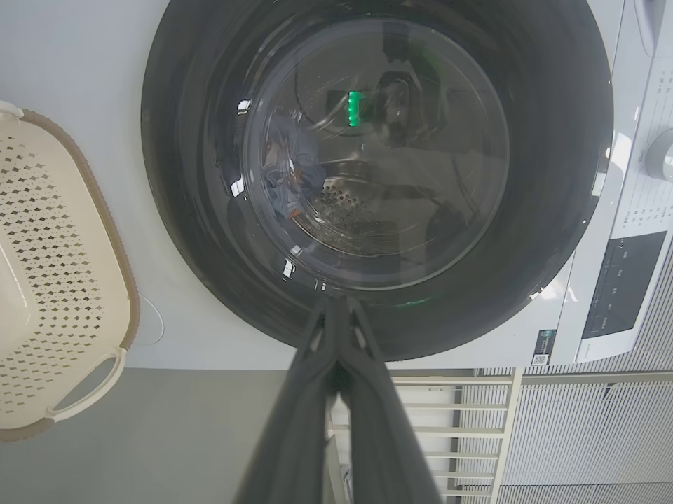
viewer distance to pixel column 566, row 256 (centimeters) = 34
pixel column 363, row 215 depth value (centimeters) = 41
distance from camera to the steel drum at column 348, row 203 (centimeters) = 41
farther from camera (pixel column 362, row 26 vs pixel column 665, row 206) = pixel column 665, row 206
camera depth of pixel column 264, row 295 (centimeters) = 40
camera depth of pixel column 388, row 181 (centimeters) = 39
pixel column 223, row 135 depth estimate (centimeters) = 35
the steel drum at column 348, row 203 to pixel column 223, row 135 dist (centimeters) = 16
